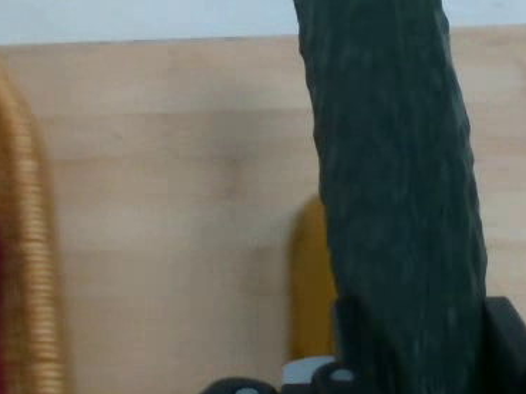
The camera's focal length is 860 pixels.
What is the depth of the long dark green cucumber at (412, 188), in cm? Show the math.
True size: about 3.3 cm
Edges: (323, 202), (473, 180)
Apparent size = sqrt((473 - 323)^2 + (202 - 180)^2) = 152 px
Depth = focal length * true size / apparent size = 860 * 3.3 / 152 = 18.7 cm
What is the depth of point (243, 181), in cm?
39.5
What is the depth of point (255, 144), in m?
0.404
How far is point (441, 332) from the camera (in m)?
0.171
